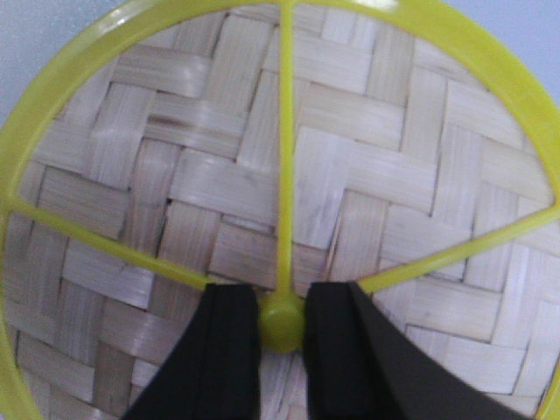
How far from the camera would you say pixel <522, 196> is? 140 mm
How far from the camera would you say pixel <266, 377> is? 131 mm
How far from the camera would you say pixel <119, 87> is? 138 mm
